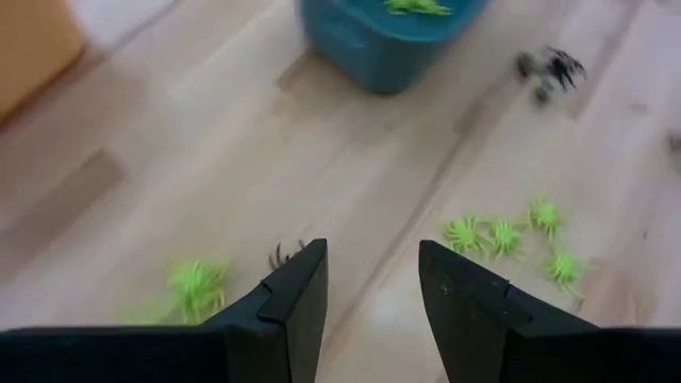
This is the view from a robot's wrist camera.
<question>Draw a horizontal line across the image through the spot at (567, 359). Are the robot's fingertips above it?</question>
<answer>yes</answer>
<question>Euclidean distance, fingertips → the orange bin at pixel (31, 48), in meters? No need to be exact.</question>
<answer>approx. 0.21 m</answer>
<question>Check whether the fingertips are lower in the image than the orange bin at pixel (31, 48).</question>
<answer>yes</answer>
